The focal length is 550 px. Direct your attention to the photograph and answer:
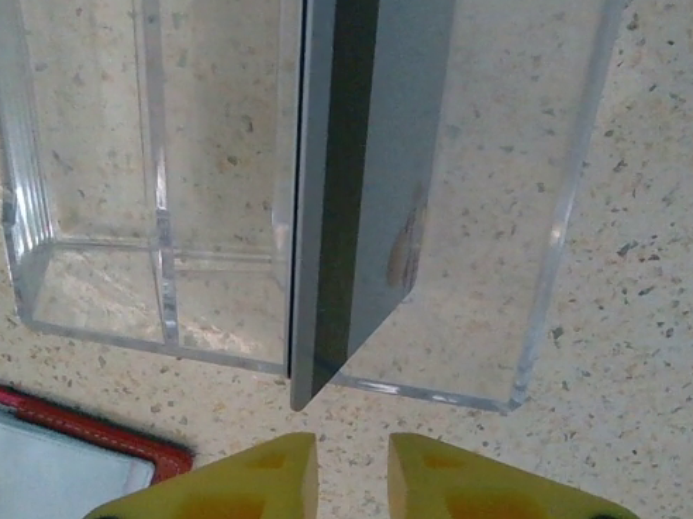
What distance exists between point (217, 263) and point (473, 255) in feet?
0.241

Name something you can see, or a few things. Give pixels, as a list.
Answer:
- clear plastic box (75, 123)
- dark credit cards (364, 151)

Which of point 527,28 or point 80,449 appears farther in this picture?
point 80,449

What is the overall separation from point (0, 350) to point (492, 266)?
0.152m

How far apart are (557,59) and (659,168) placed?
0.042 metres

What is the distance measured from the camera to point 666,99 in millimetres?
139

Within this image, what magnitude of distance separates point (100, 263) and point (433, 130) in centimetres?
10.1

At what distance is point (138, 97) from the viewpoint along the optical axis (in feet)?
0.456

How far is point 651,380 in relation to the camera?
17.6cm

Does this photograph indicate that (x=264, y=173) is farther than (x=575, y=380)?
No

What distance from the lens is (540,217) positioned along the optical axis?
0.152 metres

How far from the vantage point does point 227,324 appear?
0.547 feet

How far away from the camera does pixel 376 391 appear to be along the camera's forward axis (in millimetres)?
178

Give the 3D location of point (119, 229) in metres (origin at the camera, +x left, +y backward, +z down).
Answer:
(0.064, -0.154, -0.008)

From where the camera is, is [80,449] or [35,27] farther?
[80,449]

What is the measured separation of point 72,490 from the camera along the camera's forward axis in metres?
0.183

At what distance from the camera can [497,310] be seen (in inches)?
6.50

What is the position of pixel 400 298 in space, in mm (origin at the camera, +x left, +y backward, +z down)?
(-16, -160, 11)
